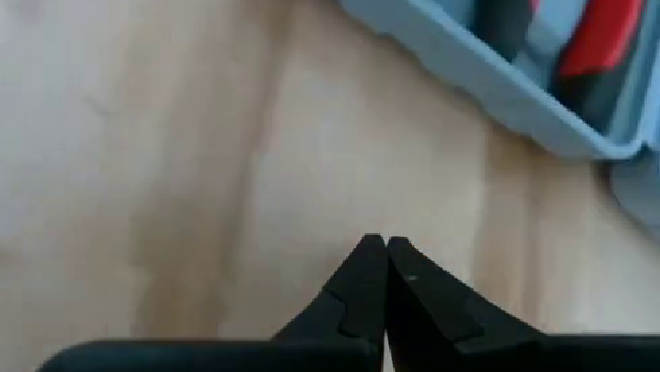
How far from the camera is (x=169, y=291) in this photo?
99mm

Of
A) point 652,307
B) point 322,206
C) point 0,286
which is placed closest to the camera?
point 0,286

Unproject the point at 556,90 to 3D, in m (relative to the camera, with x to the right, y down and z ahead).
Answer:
(0.069, -0.029, 0.129)

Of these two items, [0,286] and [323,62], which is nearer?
[0,286]

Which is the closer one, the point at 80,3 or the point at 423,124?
the point at 80,3

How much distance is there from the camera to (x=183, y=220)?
0.334 feet

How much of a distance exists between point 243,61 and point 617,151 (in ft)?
0.350

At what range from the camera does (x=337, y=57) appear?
0.120m

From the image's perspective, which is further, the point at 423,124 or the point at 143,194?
the point at 423,124

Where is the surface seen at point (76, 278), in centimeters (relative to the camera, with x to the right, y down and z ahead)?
(-5.3, 1.9, 9.3)

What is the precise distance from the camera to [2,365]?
0.285 feet

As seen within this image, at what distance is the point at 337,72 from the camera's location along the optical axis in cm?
11.9

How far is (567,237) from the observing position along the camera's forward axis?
14.3 centimetres

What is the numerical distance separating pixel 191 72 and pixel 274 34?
0.024m

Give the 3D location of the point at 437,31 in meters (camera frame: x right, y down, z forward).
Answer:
(0.027, -0.039, 0.109)

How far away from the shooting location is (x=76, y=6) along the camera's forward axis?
99mm

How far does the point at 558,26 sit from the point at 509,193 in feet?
0.171

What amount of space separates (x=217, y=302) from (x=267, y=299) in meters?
0.012

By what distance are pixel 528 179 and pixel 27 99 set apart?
0.138 m

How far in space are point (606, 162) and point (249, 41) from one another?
133 mm

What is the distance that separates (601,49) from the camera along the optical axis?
0.127 meters

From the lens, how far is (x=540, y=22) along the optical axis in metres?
0.123

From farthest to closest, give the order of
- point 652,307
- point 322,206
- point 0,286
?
point 652,307 > point 322,206 > point 0,286
